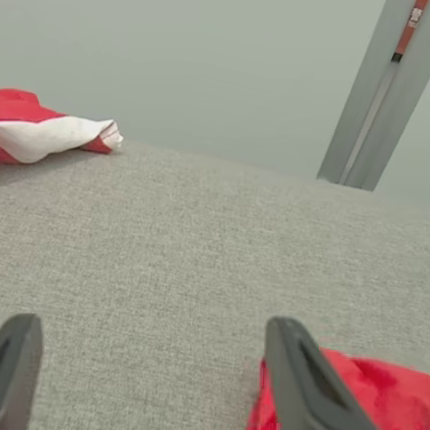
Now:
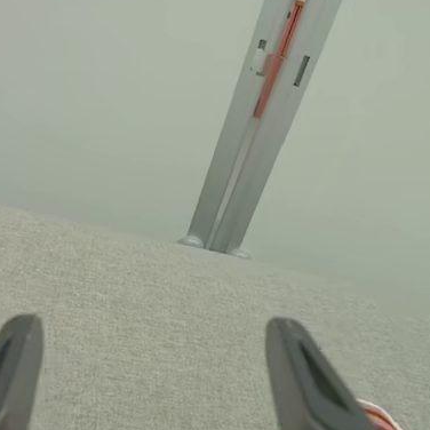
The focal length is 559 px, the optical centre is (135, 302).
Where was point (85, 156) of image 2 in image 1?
[212, 94]
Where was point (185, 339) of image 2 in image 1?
[363, 278]
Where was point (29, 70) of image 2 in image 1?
[158, 4]
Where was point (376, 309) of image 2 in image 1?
out of view
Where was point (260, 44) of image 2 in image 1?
out of view
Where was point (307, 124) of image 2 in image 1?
out of view
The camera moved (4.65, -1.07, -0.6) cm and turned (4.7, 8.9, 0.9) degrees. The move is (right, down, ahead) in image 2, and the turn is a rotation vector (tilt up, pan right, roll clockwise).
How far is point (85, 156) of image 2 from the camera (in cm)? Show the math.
In image 1: (212, 94)
Lens distortion: small
With the camera's turn undone = (212, 94) rotated by (-4.7, -8.9, -0.9) degrees = (121, 146)
Parallax in x = 121 - 85 = 36 px
Pixels from centre = 121 - 135 = -14 px
Depth = (focal length * move right - pixels from centre * move ahead) / parallax = (559 * 4.65 - (-14) * (-0.6)) / 36 = (2599.35 - 8.4) / 36 = 2590.95 / 36 = 72.0 cm
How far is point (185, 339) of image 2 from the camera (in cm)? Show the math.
In image 1: (363, 278)
Lens distortion: small
With the camera's turn undone = (363, 278) rotated by (-4.7, -8.9, -0.9) degrees = (267, 321)
Parallax in x = 267 - 185 = 82 px
Pixels from centre = 267 - 135 = 132 px
Depth = (focal length * move right - pixels from centre * move ahead) / parallax = (559 * 4.65 - 132 * (-0.6)) / 82 = (2599.35 - (-79.2)) / 82 = 2678.55 / 82 = 32.7 cm
